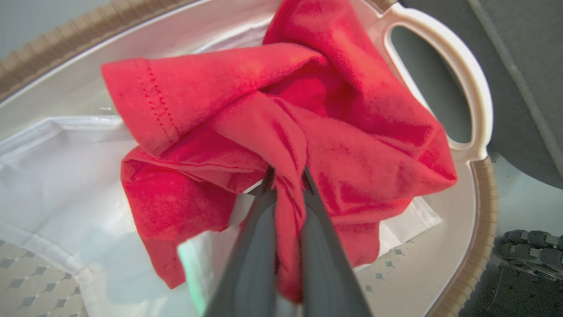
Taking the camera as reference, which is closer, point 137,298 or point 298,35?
point 298,35

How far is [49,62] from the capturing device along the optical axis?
0.092 meters

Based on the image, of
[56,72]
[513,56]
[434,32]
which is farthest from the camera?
[513,56]

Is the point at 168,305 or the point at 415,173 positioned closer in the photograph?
the point at 415,173

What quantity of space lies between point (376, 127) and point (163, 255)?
0.146 m

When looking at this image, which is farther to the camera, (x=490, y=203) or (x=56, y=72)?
(x=490, y=203)

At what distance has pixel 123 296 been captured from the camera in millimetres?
155

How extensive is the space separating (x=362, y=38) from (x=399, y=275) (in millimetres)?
167

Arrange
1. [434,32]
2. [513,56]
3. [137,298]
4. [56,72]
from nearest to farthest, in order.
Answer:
[56,72] < [434,32] < [137,298] < [513,56]

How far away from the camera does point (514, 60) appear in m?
0.203

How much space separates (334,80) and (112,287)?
219mm

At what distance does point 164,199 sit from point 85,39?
0.087m

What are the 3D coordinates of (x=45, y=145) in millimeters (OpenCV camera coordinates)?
(-132, -3, 112)

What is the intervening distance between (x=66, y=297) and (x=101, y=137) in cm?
11.3

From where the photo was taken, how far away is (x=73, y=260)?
144 millimetres

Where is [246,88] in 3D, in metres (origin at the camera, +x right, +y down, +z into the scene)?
(-0.017, -0.031, 0.106)

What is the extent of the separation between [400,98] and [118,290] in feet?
0.772

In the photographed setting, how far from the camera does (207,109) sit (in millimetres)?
99

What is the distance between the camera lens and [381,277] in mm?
163

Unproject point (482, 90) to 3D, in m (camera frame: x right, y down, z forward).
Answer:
(0.114, -0.034, 0.117)

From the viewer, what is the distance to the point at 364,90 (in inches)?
4.54

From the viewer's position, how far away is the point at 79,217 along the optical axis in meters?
0.143

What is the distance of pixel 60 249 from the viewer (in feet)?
0.452
